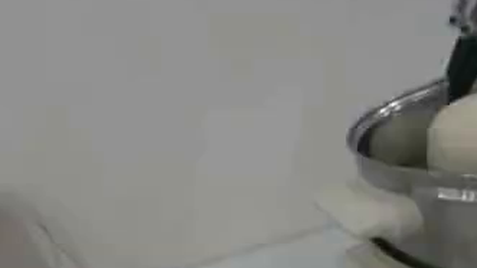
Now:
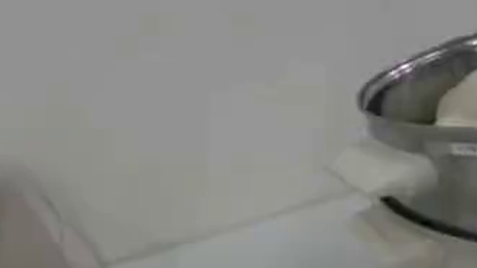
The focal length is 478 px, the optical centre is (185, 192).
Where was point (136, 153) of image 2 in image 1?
[132, 180]
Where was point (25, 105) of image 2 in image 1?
[23, 132]
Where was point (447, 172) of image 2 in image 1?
[432, 215]
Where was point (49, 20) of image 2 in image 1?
[49, 50]
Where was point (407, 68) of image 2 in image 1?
[396, 106]
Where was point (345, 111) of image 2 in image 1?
[340, 142]
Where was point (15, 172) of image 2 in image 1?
[11, 197]
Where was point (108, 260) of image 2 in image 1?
out of view
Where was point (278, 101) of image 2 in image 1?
[274, 132]
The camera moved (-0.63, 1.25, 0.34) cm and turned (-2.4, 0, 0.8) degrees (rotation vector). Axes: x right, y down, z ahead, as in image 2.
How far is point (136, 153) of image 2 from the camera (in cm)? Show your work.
Same point in image 1: (132, 180)
Lens distortion: small
Without the rotation = (132, 180) rotated by (2.4, 0, -0.8) degrees = (132, 161)
Disparity in y = 161 - 153 = 8 px, too small to triangulate
Estimated depth ~ 70.9 cm
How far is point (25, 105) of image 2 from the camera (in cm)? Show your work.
Same point in image 1: (23, 132)
Lens distortion: small
Without the rotation = (23, 132) rotated by (2.4, 0, -0.8) degrees = (21, 114)
Disparity in y = 114 - 105 = 9 px, too small to triangulate
Estimated depth ~ 69.3 cm
